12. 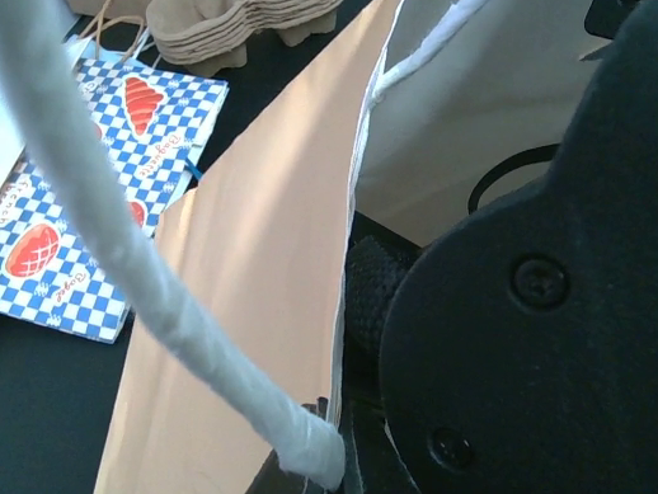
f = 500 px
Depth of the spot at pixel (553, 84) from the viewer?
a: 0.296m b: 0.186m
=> b
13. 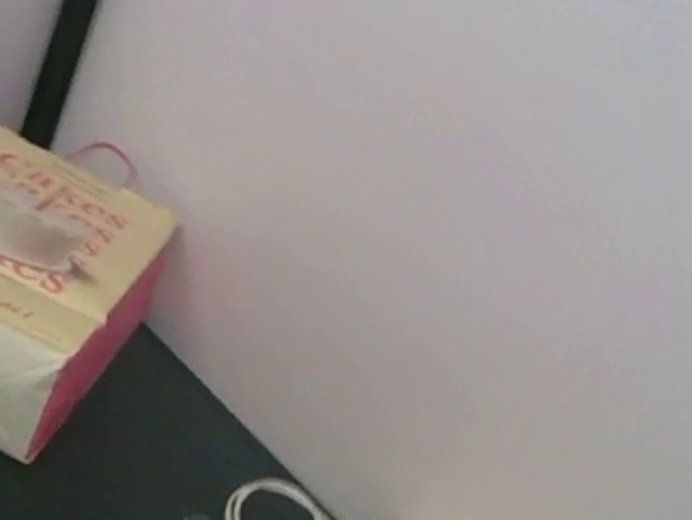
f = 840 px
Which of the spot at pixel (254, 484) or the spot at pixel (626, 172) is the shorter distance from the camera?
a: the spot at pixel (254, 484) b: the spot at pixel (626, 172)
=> b
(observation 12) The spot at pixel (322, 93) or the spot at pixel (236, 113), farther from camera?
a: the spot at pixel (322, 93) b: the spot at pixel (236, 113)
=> b
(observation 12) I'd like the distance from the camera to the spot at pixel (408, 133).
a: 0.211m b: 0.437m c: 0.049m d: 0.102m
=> a
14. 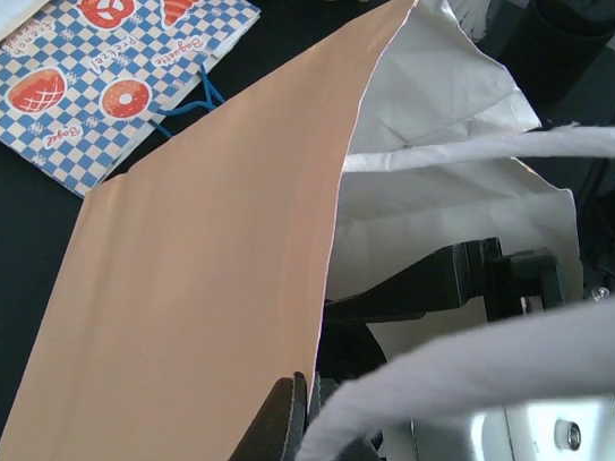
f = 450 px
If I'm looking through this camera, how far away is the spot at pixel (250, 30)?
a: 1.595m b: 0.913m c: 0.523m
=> c
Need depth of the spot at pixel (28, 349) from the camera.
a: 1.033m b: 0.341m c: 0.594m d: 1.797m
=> b
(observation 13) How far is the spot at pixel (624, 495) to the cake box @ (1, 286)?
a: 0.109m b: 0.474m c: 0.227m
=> b
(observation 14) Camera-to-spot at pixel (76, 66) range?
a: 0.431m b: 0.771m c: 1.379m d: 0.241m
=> a
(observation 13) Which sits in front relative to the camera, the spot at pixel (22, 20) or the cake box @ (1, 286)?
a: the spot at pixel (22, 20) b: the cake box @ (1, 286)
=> b
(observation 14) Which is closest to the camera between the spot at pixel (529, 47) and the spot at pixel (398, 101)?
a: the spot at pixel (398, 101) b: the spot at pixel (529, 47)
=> a
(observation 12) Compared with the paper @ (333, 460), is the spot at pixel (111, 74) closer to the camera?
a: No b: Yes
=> a
